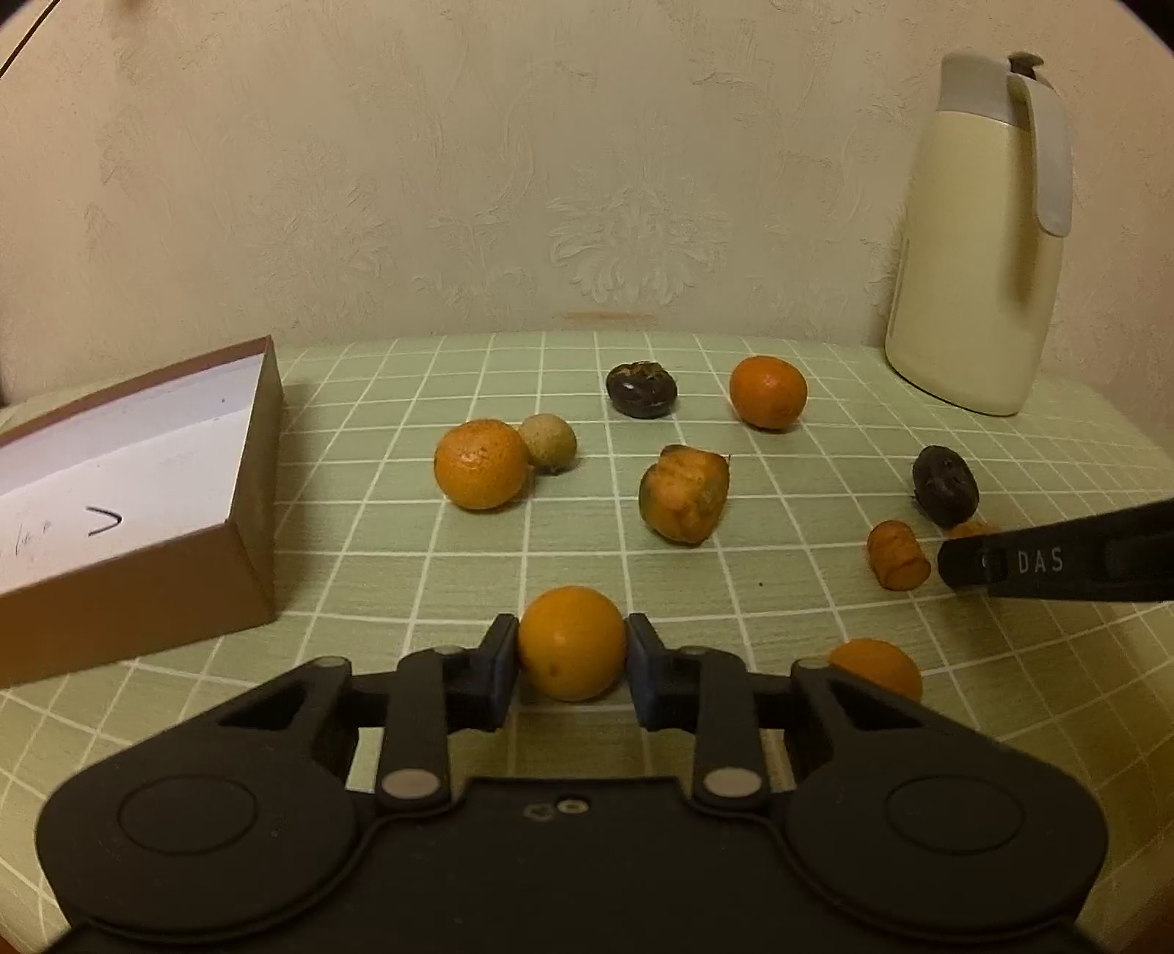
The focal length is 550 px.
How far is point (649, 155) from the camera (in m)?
0.351
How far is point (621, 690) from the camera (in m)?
0.160
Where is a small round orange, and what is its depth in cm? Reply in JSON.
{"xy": [573, 643], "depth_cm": 13.6}
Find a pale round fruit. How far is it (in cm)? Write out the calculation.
Position in the image: (549, 439)
Opposite edges: (538, 414), (562, 470)
Apparent size = sqrt((562 - 538)^2 + (470 - 414)^2) = 61 px
Actual size: about 2.8 cm
Depth = focal length * actual size / apparent size = 550 * 2.8 / 61 = 25.2 cm
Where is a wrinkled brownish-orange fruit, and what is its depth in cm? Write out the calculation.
Position in the image: (684, 494)
Opposite edges: (671, 543), (693, 448)
Apparent size = sqrt((693 - 671)^2 + (543 - 448)^2) = 98 px
Actual size: about 3.7 cm
Depth = focal length * actual size / apparent size = 550 * 3.7 / 98 = 20.8 cm
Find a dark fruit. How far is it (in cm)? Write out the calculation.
Position in the image: (640, 388)
Opposite edges: (606, 390), (677, 390)
Apparent size = 677 - 606 = 71 px
Actual size: about 3.9 cm
Depth = focal length * actual size / apparent size = 550 * 3.9 / 71 = 30.2 cm
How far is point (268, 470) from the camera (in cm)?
23.5
